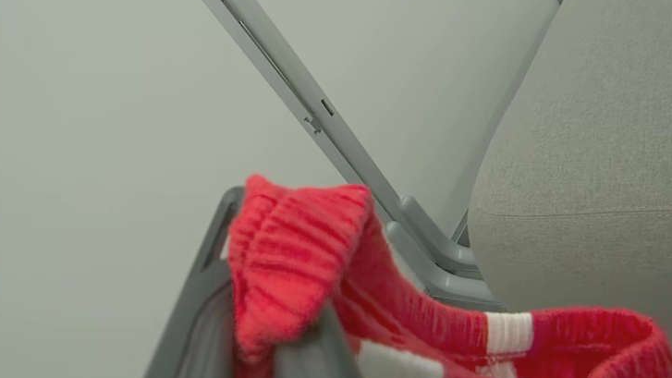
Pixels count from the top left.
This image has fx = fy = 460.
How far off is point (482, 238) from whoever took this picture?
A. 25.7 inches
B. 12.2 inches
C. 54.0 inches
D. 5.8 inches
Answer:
A.
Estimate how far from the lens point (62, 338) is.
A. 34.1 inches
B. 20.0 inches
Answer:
B.
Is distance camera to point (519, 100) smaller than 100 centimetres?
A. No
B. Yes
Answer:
B.
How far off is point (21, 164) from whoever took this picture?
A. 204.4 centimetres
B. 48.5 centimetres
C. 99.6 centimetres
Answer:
B.
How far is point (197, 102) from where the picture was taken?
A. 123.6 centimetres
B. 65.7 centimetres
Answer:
B.
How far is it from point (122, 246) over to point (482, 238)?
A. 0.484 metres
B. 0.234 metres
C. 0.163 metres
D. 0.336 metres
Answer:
A.
